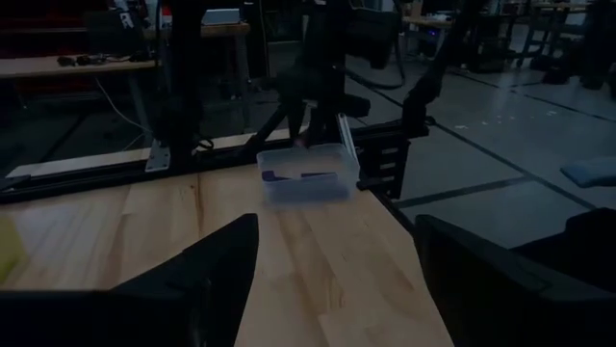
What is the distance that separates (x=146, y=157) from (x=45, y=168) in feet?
0.751

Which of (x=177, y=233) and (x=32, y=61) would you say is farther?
(x=32, y=61)

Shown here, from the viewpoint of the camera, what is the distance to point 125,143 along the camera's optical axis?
2.630 metres

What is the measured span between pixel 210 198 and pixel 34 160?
2.648 meters

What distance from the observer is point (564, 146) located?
2.655 meters

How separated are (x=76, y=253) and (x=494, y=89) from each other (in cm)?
470.5

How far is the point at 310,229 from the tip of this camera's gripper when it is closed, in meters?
0.433

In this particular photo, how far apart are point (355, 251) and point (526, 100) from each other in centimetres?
419.2

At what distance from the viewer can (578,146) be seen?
2.647 metres

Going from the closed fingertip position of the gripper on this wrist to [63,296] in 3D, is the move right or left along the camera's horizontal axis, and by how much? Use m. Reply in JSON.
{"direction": "left", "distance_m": 0.038}

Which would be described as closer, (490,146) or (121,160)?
(121,160)

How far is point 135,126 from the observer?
2.935 m

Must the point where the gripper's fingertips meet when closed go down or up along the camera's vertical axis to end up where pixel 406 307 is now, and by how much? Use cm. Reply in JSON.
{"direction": "down", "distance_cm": 15.1}

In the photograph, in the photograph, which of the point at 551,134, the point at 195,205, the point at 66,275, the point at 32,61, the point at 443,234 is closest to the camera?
the point at 443,234

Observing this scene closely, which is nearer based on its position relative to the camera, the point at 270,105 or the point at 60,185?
the point at 60,185

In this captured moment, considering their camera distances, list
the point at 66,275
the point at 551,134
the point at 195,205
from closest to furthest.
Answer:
the point at 66,275 → the point at 195,205 → the point at 551,134

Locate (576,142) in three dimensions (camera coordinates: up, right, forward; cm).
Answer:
(29.9, 233.6, 270.5)

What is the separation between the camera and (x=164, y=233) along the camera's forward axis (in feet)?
1.751

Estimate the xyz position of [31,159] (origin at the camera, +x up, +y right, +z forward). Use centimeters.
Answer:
(13.1, -219.0, 242.1)

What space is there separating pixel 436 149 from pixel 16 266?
2.702 metres

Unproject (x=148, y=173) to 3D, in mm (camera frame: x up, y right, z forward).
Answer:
(5, -357, 686)

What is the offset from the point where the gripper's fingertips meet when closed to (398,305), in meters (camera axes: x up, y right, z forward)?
(-0.149, 0.106, 0.296)

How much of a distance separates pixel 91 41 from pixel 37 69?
0.515 m

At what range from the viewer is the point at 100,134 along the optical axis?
280.5 centimetres

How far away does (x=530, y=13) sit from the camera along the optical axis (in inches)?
159.81

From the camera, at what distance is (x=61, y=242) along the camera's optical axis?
0.520 metres

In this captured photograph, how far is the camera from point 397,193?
886 mm
